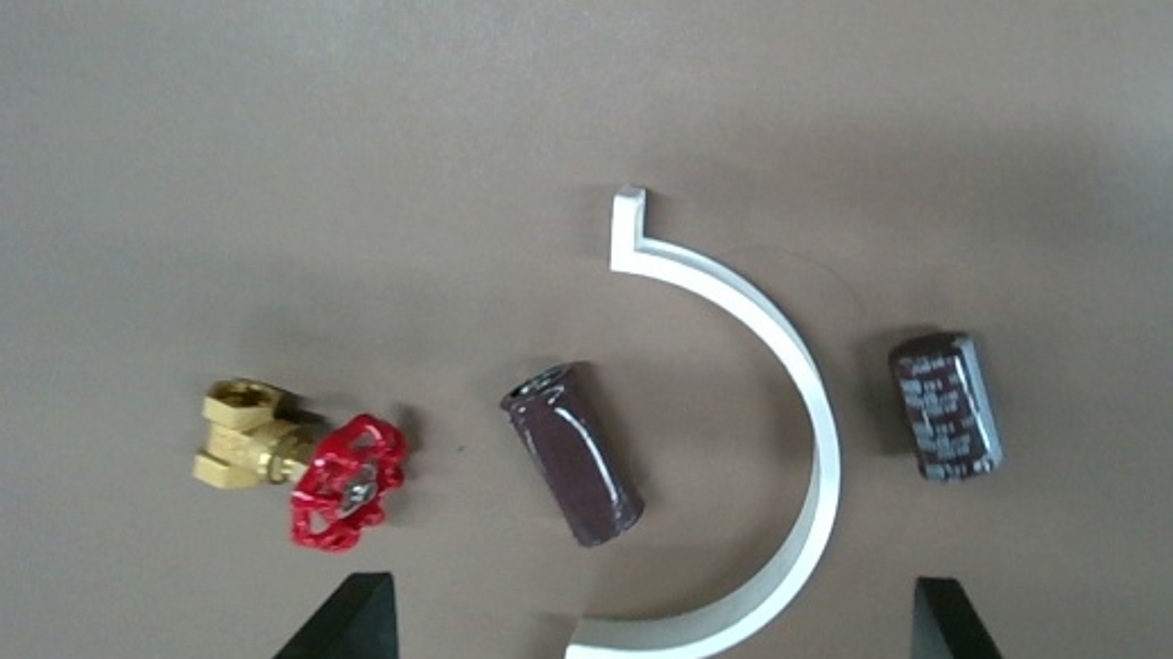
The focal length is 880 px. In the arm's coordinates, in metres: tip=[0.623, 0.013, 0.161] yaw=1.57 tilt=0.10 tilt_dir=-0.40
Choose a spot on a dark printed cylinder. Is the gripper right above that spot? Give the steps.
Dark printed cylinder: pixel (945, 406)
Where the gripper would land: (699, 377)
Gap right in the image ≈ 0.085 m
Gap up in the image ≈ -0.003 m
Image right, in the arm's axes = (cos(yaw), sin(yaw)) = (cos(1.57), sin(1.57)) = (0.001, 1.000)
Image up, in the arm's axes = (-sin(yaw), cos(yaw)) = (-1.000, 0.001)
Move = gap right · image right + gap up · image up = 0.085 · (0.001, 1.000) + (-0.003) · (-1.000, 0.001) = (0.003, 0.085) m
Target = tip + move = (0.623, 0.013) + (0.003, 0.085) = (0.626, 0.098) m
Distance to move = √(0.003² + 0.085²) = 0.085 m
Lined up (within 0.02 m)? 0.085 ≥ 0.02, so no
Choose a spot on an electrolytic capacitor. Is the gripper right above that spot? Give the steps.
Electrolytic capacitor: pixel (576, 454)
Where the gripper would land: (699, 377)
Gap right in the image ≈ -0.043 m
Gap up in the image ≈ -0.021 m
Image right, in the arm's axes = (cos(yaw), sin(yaw)) = (cos(1.57), sin(1.57)) = (0.001, 1.000)
Image up, in the arm's axes = (-sin(yaw), cos(yaw)) = (-1.000, 0.001)
Move = gap right · image right + gap up · image up = -0.043 · (0.001, 1.000) + (-0.021) · (-1.000, 0.001) = (0.021, -0.043) m
Target = tip + move = (0.623, 0.013) + (0.021, -0.043) = (0.644, -0.030) m
Distance to move = √(0.021² + (-0.043)²) = 0.048 m
Lined up (within 0.02 m)? 0.048 ≥ 0.02, so no
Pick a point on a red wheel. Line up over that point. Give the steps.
Red wheel: pixel (318, 467)
Where the gripper would land: (699, 377)
Gap right in the image ≈ -0.128 m
Gap up in the image ≈ -0.018 m
Image right, in the arm's axes = (cos(yaw), sin(yaw)) = (cos(1.57), sin(1.57)) = (0.001, 1.000)
Image up, in the arm's axes = (-sin(yaw), cos(yaw)) = (-1.000, 0.001)
Move = gap right · image right + gap up · image up = -0.128 · (0.001, 1.000) + (-0.018) · (-1.000, 0.001) = (0.018, -0.128) m
Target = tip + move = (0.623, 0.013) + (0.018, -0.128) = (0.641, -0.115) m
Distance to move = √(0.018² + (-0.128)²) = 0.129 m
Lined up before the move (within 0.02 m)? 0.129 ≥ 0.02, so no
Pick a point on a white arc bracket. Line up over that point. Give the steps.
White arc bracket: pixel (825, 460)
Where the gripper would land: (699, 377)
Gap right in the image ≈ 0.045 m
Gap up in the image ≈ -0.025 m
Image right, in the arm's axes = (cos(yaw), sin(yaw)) = (cos(1.57), sin(1.57)) = (0.001, 1.000)
Image up, in the arm's axes = (-sin(yaw), cos(yaw)) = (-1.000, 0.001)
Move = gap right · image right + gap up · image up = 0.045 · (0.001, 1.000) + (-0.025) · (-1.000, 0.001) = (0.025, 0.045) m
Target = tip + move = (0.623, 0.013) + (0.025, 0.045) = (0.648, 0.058) m
Distance to move = √(0.025² + 0.045²) = 0.051 m
Lined up before the move (within 0.02 m)? 0.051 ≥ 0.02, so no
